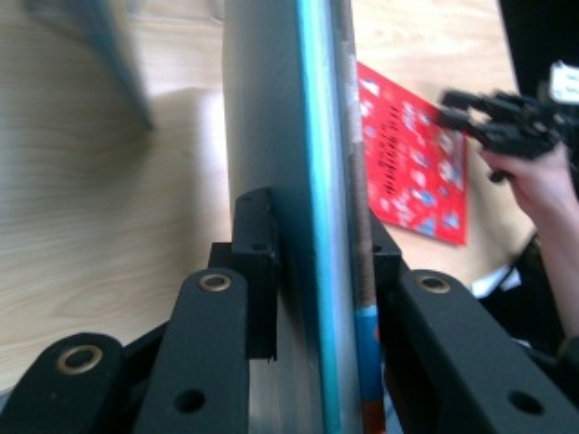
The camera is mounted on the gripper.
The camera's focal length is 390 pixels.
Can you tell me which is farther away, point (216,55) or point (406,187)?
1) point (216,55)
2) point (406,187)
Answer:
2
Of point (212,75) and point (484,132), which is a longer way from the camera?
1) point (484,132)
2) point (212,75)
Answer:
1
Guess how far point (409,91) is from the lens.
1) 31.6 cm
2) 19.6 cm
3) 51.1 cm
Answer:
3
How far from the camera would you say point (181,150) is?
1) 65.1 cm
2) 128.8 cm
3) 254.8 cm
4) 32.9 cm
Answer:
4
distance from camera to point (458,129)?
1) 75.9 cm
2) 49.6 cm
Answer:
2
